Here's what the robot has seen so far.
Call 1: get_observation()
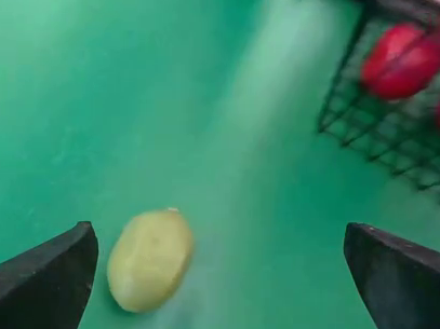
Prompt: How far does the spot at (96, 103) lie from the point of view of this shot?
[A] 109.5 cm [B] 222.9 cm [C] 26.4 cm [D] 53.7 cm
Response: [C] 26.4 cm

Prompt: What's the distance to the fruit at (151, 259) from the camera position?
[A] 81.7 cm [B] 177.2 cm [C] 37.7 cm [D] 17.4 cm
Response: [D] 17.4 cm

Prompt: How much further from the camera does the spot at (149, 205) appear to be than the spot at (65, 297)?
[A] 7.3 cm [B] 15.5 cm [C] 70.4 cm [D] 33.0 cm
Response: [B] 15.5 cm

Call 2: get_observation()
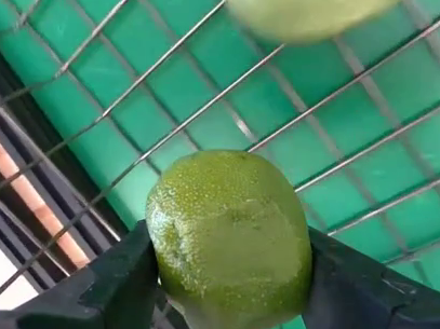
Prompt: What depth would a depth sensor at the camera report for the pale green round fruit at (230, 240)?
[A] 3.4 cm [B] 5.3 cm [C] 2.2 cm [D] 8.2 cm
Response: [D] 8.2 cm

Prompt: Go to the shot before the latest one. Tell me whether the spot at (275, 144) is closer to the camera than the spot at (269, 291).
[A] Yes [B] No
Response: [B] No

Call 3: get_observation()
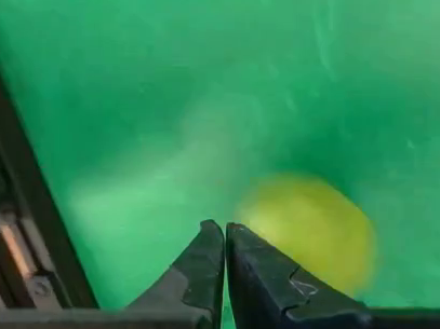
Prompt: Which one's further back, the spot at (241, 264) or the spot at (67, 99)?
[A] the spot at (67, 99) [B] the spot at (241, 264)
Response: [A] the spot at (67, 99)

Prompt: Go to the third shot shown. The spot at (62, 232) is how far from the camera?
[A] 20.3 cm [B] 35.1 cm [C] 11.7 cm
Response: [A] 20.3 cm

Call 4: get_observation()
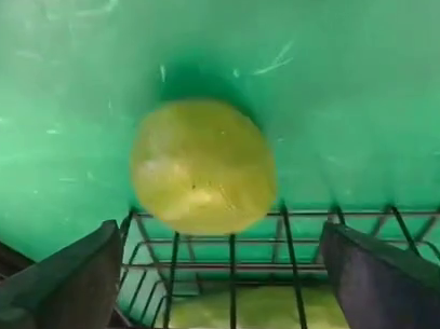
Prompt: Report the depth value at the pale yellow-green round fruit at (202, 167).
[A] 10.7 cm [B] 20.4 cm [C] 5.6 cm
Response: [A] 10.7 cm

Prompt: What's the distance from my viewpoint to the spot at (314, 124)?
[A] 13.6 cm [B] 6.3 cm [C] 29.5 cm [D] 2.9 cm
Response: [A] 13.6 cm

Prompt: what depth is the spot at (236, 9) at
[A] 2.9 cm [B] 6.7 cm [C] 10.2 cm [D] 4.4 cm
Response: [C] 10.2 cm

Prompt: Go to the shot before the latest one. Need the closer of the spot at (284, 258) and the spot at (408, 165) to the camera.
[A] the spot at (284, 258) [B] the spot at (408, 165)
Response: [A] the spot at (284, 258)

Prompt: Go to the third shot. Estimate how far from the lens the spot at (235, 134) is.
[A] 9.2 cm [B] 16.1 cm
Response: [B] 16.1 cm

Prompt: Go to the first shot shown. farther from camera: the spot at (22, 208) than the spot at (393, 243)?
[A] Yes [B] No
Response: [A] Yes

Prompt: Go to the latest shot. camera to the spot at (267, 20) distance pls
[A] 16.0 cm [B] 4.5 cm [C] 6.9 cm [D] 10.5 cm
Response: [D] 10.5 cm

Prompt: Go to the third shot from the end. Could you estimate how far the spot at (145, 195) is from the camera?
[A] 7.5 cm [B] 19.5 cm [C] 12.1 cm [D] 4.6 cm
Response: [B] 19.5 cm

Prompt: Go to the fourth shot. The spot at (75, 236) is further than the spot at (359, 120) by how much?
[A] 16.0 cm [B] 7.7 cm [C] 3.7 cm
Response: [B] 7.7 cm

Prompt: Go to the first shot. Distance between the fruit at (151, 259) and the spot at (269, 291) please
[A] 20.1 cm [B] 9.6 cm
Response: [B] 9.6 cm

